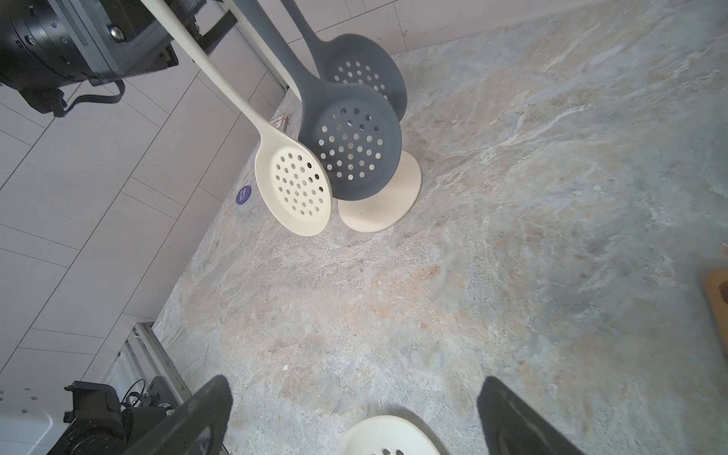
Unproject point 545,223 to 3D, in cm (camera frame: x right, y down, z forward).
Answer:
(20.6, -1.7, 27.1)

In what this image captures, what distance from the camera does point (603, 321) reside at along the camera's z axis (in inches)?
8.65

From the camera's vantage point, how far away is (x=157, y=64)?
20.9 cm

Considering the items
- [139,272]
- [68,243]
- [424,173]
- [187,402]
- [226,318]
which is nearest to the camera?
[187,402]

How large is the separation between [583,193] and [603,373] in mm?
159

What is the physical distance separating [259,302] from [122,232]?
0.418 metres

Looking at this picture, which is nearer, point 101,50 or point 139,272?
point 101,50

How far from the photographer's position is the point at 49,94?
0.740 feet

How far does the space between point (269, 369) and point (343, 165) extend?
300mm

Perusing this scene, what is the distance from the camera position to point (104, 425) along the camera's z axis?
328mm

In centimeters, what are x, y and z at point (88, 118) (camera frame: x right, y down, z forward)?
(-53.4, -23.2, 51.7)

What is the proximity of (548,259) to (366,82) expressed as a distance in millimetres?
265

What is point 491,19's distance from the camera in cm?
41.3

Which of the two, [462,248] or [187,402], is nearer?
[187,402]

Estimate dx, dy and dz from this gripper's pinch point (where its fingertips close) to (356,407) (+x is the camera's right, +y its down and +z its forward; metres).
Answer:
(0.004, 0.131, 0.204)

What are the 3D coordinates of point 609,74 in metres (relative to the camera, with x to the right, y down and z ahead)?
(0.299, -0.180, 0.296)

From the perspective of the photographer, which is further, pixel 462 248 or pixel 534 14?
pixel 534 14

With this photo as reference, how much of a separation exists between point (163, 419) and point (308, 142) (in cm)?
47.1

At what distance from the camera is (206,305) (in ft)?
1.743

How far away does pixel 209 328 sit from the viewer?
49.6cm

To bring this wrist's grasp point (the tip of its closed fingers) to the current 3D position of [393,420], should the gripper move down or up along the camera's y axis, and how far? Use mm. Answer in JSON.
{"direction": "down", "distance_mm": 120}

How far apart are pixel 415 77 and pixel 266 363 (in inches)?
20.71

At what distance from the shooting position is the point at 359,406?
0.298 meters

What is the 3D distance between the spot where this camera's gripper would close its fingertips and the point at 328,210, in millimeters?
193

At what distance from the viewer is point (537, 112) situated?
1.060ft

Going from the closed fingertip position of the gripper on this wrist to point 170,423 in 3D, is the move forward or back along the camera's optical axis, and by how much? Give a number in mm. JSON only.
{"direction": "back", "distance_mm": 26}

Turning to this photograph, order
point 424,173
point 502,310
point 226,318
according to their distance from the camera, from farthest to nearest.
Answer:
point 226,318 → point 424,173 → point 502,310
